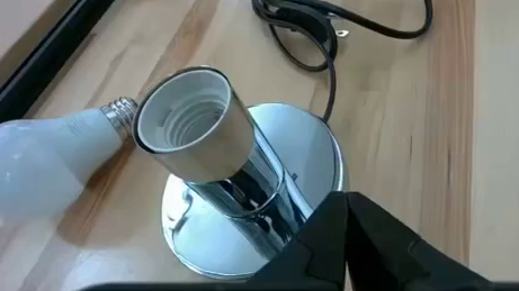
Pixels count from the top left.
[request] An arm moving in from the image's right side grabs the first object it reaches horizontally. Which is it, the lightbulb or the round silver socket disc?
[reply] The round silver socket disc
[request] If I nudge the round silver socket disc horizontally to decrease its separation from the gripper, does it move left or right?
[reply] Right
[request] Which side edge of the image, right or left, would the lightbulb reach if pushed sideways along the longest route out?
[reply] Right
